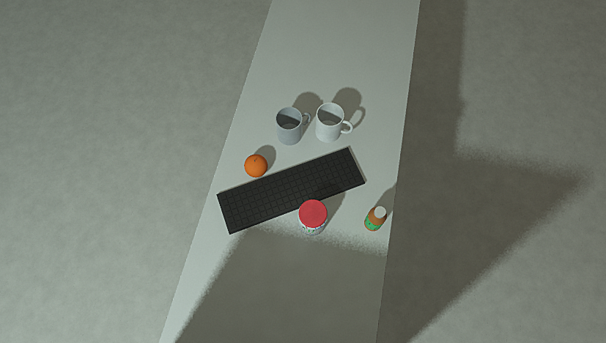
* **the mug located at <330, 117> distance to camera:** 1.219 m.
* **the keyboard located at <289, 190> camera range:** 1.130 m.
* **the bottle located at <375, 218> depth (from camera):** 1.014 m.
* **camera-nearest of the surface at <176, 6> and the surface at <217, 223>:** The surface at <217, 223>.
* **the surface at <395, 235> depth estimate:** 1.954 m.
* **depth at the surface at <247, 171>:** 1.121 m.
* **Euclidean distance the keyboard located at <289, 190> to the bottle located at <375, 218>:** 0.275 m.
